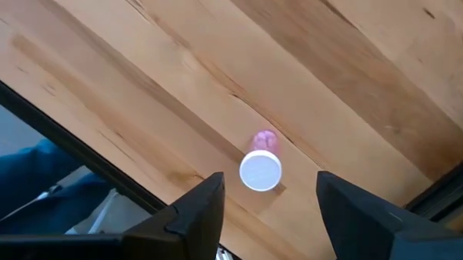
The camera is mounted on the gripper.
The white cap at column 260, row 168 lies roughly 0.05 metres from the fingertips.
